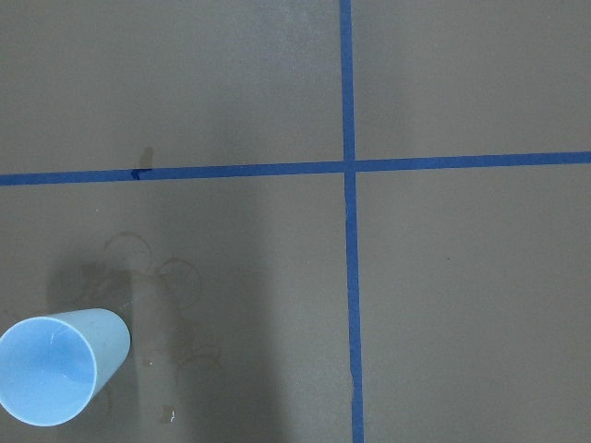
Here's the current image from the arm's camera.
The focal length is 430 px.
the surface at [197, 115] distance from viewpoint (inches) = 14.8
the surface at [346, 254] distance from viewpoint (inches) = 14.7
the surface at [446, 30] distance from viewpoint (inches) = 14.5
